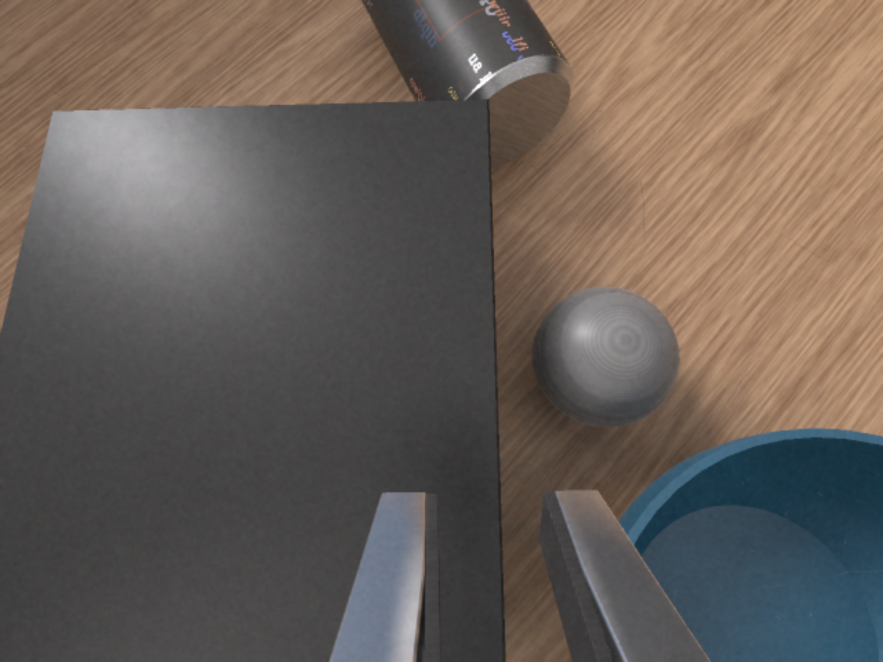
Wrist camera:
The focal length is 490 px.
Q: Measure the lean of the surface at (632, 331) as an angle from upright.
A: approximately 81 deg
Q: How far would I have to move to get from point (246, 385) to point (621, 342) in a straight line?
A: approximately 126 millimeters
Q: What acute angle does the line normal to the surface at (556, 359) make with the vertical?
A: approximately 53 deg
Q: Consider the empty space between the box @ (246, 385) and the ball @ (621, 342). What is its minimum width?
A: approximately 18 millimeters
